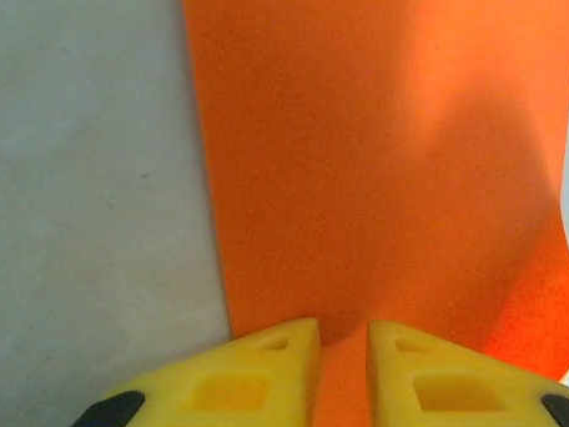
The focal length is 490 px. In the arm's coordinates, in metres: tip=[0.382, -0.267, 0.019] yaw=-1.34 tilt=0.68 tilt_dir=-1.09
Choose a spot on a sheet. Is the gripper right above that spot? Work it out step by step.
Sheet: at (383, 134)
Going straight down, the gripper lands at: (333, 337)
Gap right in the image ≈ 0.011 m
Gap up in the image ≈ 0.039 m
Image right, in the arm's axes = (cos(yaw), sin(yaw)) = (cos(-1.34), sin(-1.34)) = (0.229, -0.973)
Image up, in the arm's axes = (-sin(yaw), cos(yaw)) = (0.973, 0.229)
Move = gap right × image right + gap up × image up = 0.011 × (0.229, -0.973) + 0.039 × (0.973, 0.229) = (0.040, -0.002) m
Goal = tip + move = (0.382, -0.267) + (0.040, -0.002) = (0.422, -0.269) m
Length of the move = √(0.040² + (-0.002)²) = 0.040 m
Lined up (within 0.02 m)? 0.040 ≥ 0.02, so no
